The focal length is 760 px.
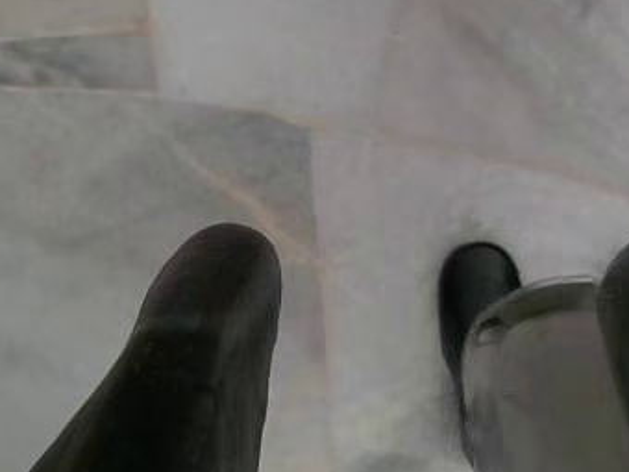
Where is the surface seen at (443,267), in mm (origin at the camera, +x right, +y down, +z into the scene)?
(107, 26, 609)

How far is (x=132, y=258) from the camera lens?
2.143 feet

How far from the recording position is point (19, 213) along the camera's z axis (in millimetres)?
667

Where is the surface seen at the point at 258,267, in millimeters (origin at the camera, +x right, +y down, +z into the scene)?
(-7, 4, 98)

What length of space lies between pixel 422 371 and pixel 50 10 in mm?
436

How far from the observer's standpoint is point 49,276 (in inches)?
26.28

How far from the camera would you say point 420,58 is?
60.0cm

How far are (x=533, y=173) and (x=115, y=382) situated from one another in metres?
0.56

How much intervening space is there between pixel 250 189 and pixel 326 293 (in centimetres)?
10.7

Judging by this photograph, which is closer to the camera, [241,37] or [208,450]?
[208,450]

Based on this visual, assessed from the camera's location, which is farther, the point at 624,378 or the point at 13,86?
the point at 13,86

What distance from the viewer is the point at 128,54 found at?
0.64m

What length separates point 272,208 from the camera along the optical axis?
62.9 cm

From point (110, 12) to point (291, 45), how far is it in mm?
156

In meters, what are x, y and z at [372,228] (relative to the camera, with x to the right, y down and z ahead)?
(0.049, -0.006, 0.617)

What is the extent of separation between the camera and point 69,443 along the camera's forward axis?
0.209 feet

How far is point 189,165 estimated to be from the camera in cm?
63.8

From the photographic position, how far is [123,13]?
638 millimetres

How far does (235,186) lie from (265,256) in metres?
0.53

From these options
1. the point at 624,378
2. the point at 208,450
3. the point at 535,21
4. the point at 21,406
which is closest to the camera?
the point at 208,450

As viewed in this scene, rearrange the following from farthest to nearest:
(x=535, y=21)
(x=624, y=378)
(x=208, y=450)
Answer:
(x=535, y=21), (x=624, y=378), (x=208, y=450)

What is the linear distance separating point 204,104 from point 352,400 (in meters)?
0.28
